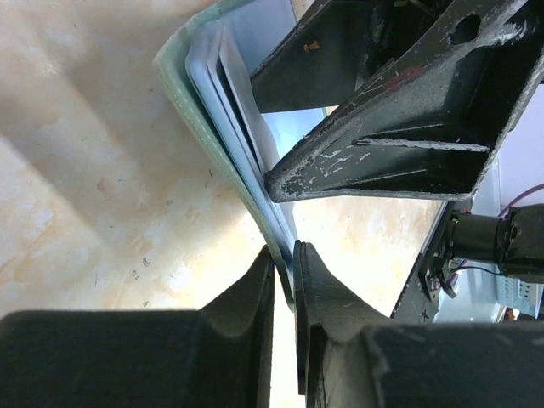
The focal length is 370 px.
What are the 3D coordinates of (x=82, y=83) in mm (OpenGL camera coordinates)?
(-70, 44, -138)

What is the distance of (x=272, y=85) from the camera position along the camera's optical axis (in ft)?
0.568

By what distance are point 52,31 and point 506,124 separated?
6.17 inches

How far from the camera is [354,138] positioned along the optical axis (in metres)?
0.124

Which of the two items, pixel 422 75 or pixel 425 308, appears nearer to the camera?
pixel 422 75

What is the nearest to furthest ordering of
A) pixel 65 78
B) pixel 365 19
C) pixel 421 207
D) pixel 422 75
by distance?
1. pixel 422 75
2. pixel 65 78
3. pixel 365 19
4. pixel 421 207

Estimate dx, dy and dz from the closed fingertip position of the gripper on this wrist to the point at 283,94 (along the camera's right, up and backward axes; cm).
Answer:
(-0.2, 7.2, -2.9)

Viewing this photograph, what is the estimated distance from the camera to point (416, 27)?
158 mm

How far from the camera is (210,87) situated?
0.351 feet

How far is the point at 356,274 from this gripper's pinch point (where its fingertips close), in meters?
0.188

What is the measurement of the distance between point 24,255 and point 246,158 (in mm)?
84

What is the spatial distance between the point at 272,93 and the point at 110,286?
0.366 ft

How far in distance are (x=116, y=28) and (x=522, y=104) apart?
148 millimetres

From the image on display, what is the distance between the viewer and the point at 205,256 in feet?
0.624

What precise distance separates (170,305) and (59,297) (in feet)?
0.167

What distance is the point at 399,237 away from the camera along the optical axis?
1.253ft

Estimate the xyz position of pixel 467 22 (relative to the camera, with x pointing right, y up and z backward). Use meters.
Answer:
(0.056, 0.052, -0.101)

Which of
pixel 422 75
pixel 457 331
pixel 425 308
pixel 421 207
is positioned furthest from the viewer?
pixel 425 308

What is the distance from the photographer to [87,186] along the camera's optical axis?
0.144 m

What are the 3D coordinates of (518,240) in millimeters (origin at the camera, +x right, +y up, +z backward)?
(287, -42, -409)

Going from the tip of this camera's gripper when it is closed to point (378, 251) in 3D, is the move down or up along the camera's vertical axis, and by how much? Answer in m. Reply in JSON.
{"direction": "down", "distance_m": 0.026}

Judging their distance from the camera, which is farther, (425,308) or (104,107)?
(425,308)

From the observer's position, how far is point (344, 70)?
178mm

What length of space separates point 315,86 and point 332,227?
129 mm

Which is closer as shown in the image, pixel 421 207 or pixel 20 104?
pixel 20 104

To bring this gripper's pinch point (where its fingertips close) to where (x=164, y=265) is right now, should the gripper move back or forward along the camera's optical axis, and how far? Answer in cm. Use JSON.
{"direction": "forward", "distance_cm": 2.4}

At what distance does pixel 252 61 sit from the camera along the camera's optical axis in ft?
0.566
